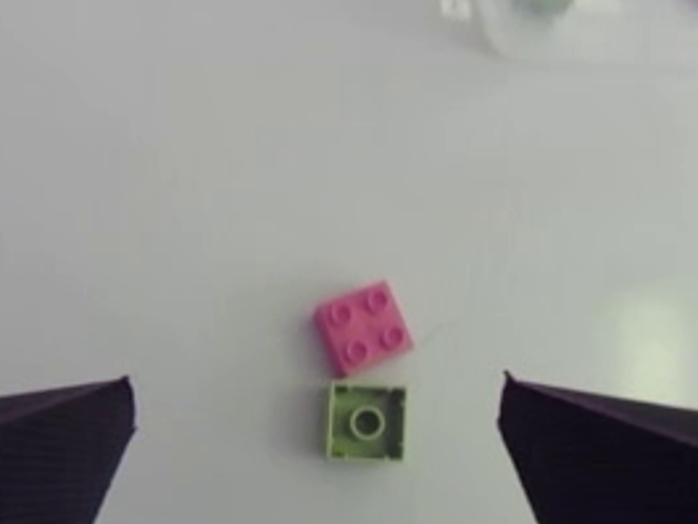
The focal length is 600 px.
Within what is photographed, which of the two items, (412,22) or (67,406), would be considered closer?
(67,406)

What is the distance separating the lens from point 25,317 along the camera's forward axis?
0.239 metres

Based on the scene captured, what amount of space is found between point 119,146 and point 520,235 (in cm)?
20.0

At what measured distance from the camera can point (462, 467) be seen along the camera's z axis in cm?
25.1

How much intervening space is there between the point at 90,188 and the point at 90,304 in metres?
0.056

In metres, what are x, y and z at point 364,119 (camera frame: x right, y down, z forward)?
(0.008, -0.071, 0.292)

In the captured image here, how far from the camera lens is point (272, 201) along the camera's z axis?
0.273 metres

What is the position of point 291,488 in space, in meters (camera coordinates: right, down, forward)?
(-0.023, 0.095, 0.238)

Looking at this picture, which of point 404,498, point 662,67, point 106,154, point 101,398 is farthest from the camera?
point 662,67

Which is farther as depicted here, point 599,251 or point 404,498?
point 599,251

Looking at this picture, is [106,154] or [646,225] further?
[646,225]

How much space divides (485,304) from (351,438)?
91 mm

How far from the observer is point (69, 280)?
0.812 feet

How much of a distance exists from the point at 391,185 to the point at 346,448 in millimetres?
125

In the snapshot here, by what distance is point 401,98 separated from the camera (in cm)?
29.9

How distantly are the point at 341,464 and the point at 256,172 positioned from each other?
0.453 ft

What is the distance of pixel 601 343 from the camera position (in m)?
0.278

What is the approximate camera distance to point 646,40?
34.2 centimetres

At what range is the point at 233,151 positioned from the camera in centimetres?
27.7

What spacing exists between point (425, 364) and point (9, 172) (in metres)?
0.219

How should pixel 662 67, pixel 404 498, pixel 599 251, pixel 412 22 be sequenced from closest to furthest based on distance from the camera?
pixel 404 498 → pixel 599 251 → pixel 412 22 → pixel 662 67

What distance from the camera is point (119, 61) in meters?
0.282

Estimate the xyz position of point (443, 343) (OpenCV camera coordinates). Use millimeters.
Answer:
(43, 37, 266)
